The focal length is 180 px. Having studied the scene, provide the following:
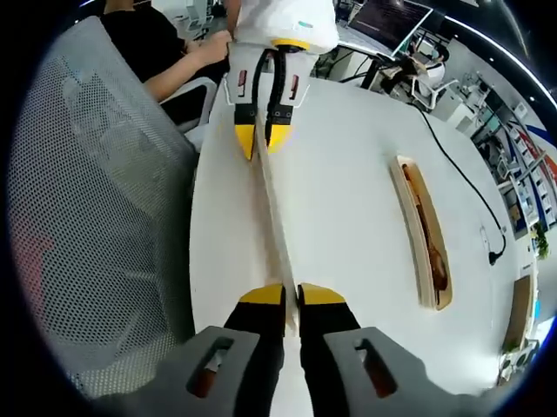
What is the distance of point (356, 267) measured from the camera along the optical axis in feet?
0.586

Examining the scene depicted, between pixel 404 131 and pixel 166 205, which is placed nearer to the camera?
pixel 166 205

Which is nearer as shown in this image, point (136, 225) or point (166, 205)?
point (136, 225)

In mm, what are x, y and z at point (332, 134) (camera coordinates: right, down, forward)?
(72, -112, 273)

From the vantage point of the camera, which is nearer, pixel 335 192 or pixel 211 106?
pixel 335 192

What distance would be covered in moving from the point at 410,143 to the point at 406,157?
0.364 ft

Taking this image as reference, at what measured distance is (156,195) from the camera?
8.38 inches

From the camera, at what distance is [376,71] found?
1.633ft

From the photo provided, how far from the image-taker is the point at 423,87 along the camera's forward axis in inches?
55.07

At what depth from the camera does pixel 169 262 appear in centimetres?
20.2

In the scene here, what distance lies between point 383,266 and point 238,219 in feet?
0.561

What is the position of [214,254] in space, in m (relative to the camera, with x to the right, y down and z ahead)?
(-0.069, 0.048, 0.163)

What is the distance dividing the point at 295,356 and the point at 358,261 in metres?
0.119

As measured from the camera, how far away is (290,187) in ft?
0.695

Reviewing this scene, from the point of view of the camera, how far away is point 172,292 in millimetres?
187

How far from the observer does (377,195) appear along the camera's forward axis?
23.0 centimetres

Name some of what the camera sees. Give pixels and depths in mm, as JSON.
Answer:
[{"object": "wooden tray", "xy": [422, 230], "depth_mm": 187}]

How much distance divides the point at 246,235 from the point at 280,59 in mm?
176
